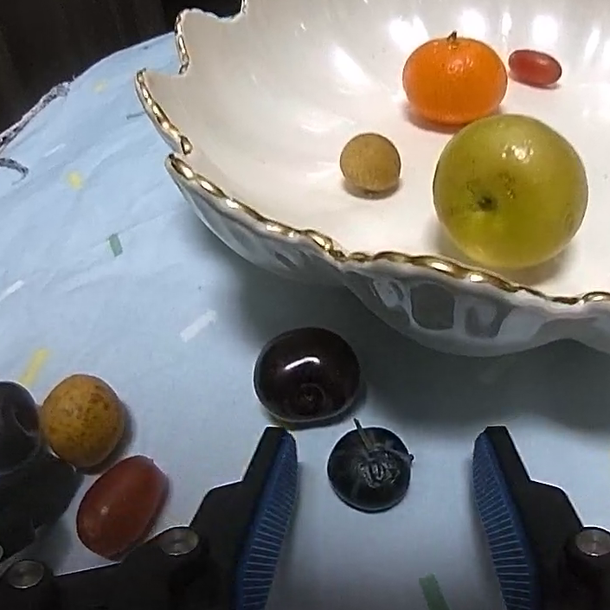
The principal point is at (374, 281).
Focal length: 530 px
The camera defines the axes x right, y down, z forward. What's the position of the small dark berry relative to it in centimetres?
(-0.4, 4.2, 12.3)
Could you estimate the x, y, z coordinates of the longan relative to the camera? I'd like them in centimetres, and the axes are x right, y down, z forward.
(-0.5, -4.8, 19.0)
position of the mandarin wrt camera, x right, y down, z forward, units centimetres?
(2.9, -9.2, 21.3)
